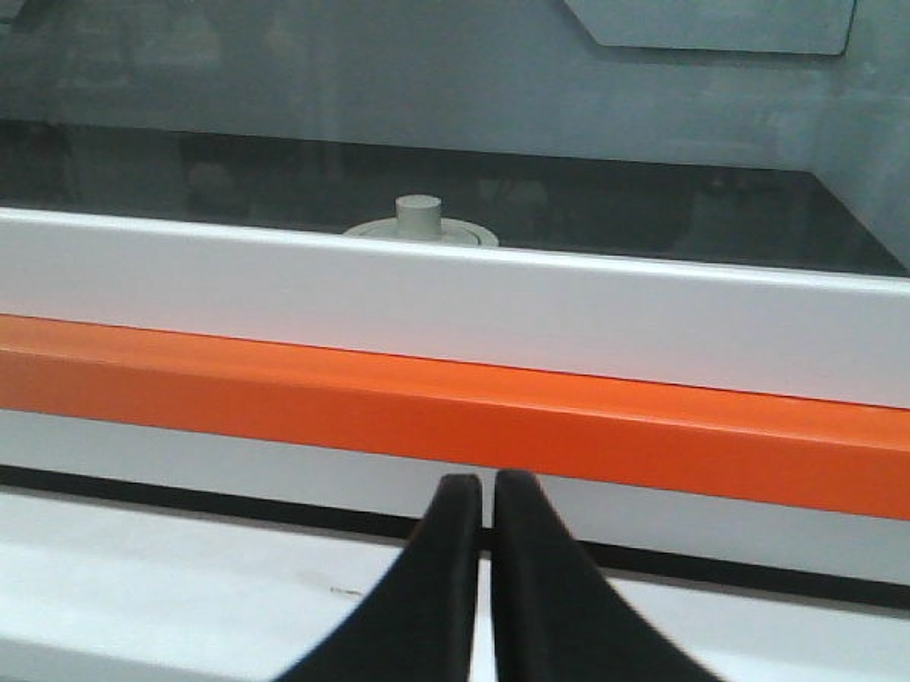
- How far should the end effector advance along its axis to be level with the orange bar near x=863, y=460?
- The orange bar near x=863, y=460: 0.090 meters.
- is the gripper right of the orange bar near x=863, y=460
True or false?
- false
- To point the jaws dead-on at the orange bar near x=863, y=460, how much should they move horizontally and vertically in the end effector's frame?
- Go 0.109 meters right and 0.040 meters down.
